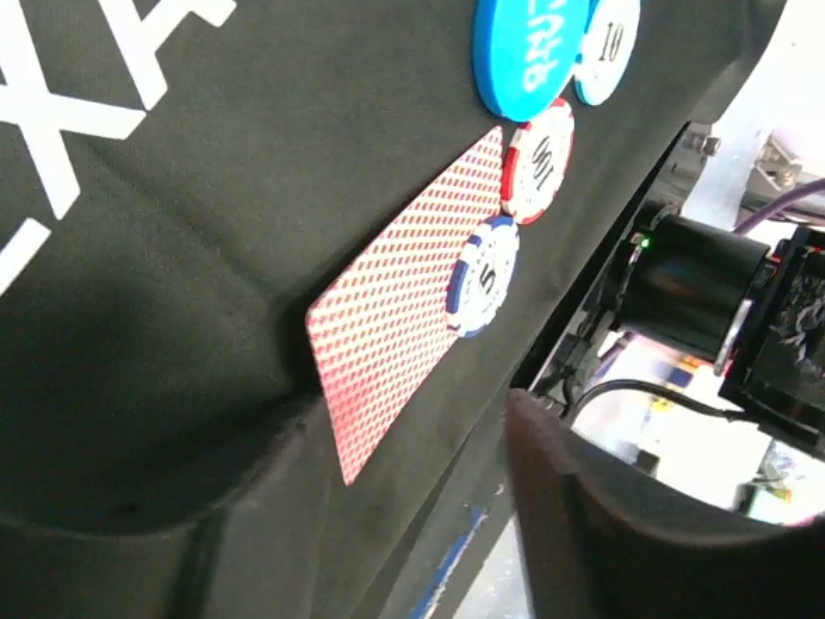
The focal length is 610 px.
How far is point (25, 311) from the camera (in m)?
0.085
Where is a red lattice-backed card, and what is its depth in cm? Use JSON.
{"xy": [380, 334], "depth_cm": 16.0}
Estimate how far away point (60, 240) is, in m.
0.085
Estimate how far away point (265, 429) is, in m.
0.110
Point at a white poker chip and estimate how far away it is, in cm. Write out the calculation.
Location: (541, 144)
Edge pixels: (516, 220), (556, 99)
Span in the image = √((556 - 516)² + (220 - 99)²) = 127 px
True span ≈ 3.8 cm
Depth = focal length · true span / span in the image = 610 · 3.8 / 127 = 18.3 cm
